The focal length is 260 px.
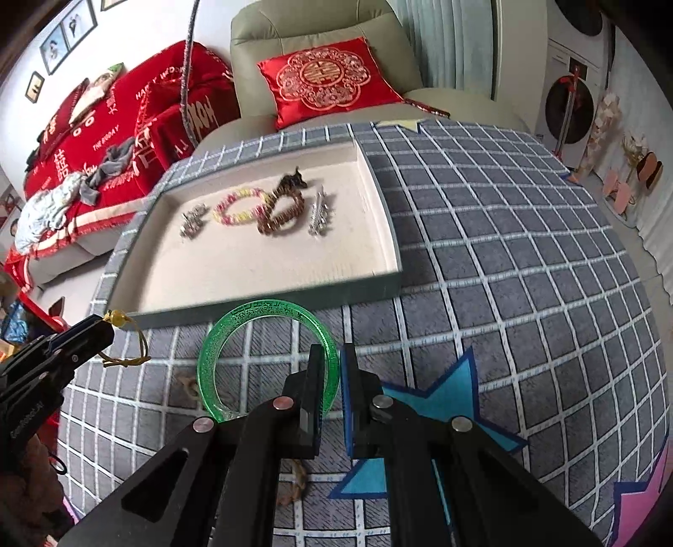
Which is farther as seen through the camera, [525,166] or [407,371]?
[525,166]

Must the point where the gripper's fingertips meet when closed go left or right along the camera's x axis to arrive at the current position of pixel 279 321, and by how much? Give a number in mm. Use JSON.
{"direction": "left", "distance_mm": 40}

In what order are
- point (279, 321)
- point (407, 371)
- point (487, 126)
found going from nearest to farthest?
point (407, 371), point (279, 321), point (487, 126)

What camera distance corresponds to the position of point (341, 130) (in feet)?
1.232

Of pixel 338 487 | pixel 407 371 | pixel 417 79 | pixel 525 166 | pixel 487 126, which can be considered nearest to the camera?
pixel 338 487

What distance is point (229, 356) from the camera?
0.616ft

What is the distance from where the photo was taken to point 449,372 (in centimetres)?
15.6

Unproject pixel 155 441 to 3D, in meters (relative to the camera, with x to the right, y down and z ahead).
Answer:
(-0.147, 0.130, 0.152)

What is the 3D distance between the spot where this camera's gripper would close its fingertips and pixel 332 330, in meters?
0.059

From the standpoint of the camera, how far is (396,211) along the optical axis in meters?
0.245

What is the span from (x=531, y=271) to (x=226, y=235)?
308 mm

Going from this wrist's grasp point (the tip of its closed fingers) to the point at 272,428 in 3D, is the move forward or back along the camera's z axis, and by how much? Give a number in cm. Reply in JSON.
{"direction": "back", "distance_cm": 6.6}

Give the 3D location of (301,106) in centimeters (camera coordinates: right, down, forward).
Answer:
(-8.5, -55.6, 65.5)

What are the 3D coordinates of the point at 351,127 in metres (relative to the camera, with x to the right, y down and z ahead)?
(0.037, -0.271, 0.378)

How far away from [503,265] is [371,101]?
721 millimetres

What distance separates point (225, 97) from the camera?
967 mm

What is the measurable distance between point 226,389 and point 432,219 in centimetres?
23.5

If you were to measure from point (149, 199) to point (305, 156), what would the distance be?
0.309 m

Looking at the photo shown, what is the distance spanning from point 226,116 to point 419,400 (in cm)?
138.6

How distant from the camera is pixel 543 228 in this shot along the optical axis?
206mm

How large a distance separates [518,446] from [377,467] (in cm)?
10.0

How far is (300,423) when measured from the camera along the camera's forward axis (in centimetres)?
6.7

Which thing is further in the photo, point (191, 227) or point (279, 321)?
point (191, 227)

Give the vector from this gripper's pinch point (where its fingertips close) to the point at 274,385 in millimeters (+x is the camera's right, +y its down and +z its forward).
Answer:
(-40, 33, 42)

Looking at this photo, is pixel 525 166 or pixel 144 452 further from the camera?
pixel 525 166

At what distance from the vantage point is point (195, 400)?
0.560ft

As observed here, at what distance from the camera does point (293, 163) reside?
0.302m
